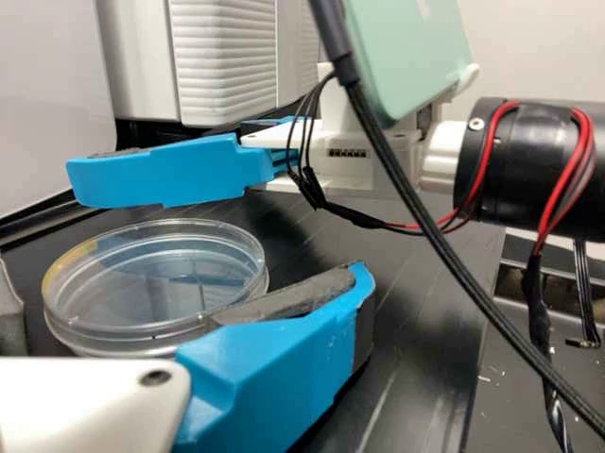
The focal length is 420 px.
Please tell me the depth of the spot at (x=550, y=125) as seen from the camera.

16.3 cm.

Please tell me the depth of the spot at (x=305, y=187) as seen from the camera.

18.9 cm.

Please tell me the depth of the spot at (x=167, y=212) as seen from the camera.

30.3 cm.

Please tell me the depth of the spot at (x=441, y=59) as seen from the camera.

18.3 cm.

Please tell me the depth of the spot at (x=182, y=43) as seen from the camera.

33.8 cm.

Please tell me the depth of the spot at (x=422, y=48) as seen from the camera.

16.5 cm.

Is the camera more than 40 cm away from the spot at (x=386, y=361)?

No.

